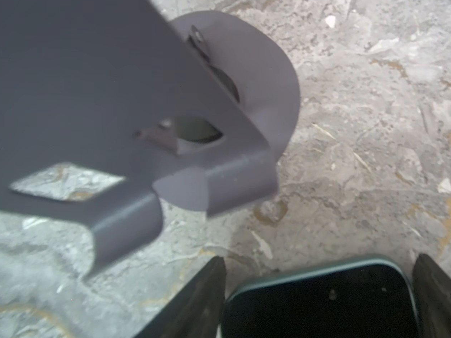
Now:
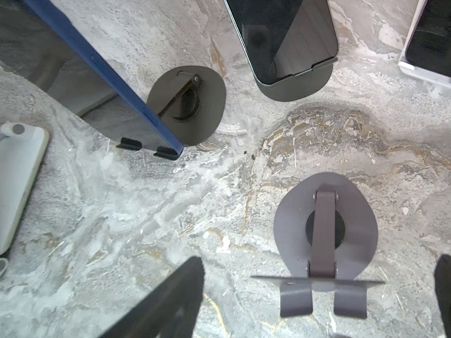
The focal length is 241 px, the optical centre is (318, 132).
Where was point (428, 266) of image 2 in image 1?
[393, 87]
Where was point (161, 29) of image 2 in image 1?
out of view
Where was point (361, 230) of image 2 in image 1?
[268, 84]
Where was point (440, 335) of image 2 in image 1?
[441, 181]
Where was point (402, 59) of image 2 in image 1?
out of view
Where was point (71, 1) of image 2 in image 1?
out of view
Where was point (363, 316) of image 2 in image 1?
[272, 192]
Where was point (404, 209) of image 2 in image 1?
[329, 20]
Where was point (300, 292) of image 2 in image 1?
[129, 211]
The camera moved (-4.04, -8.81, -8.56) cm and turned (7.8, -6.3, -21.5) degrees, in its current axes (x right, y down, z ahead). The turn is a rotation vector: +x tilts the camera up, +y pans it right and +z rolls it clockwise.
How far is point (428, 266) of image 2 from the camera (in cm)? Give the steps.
In image 1: (393, 87)
Lens distortion: small, but non-square pixels can throw off triangulation
Depth ~ 19.0 cm
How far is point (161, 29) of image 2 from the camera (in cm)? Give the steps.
In image 1: out of view, so can't triangulate
Depth ~ 27.4 cm
